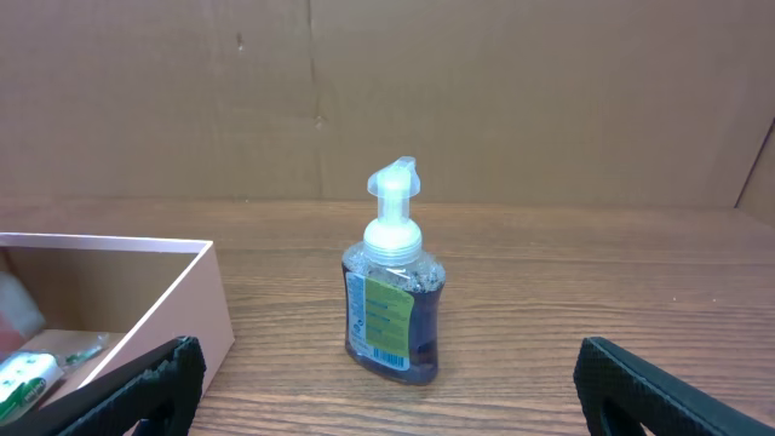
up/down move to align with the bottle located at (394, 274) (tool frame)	down 8.1 cm
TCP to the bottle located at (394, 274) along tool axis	16.3 cm
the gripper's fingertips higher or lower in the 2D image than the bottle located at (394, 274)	lower
